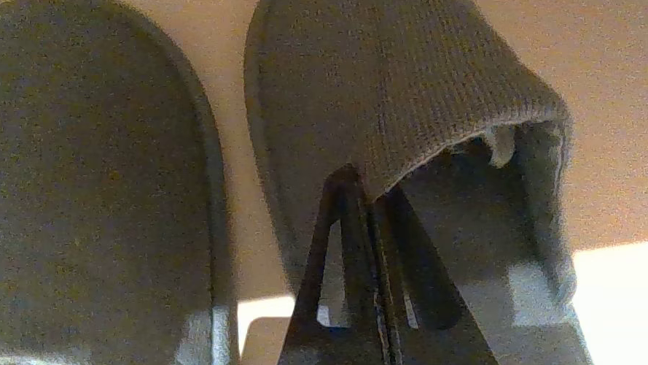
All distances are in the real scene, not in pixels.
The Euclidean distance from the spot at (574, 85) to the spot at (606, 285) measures eight centimetres.
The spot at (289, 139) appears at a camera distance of sixteen centimetres.
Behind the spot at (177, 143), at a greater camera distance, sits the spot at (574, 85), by four centimetres.
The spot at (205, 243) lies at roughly sixteen centimetres from the camera.
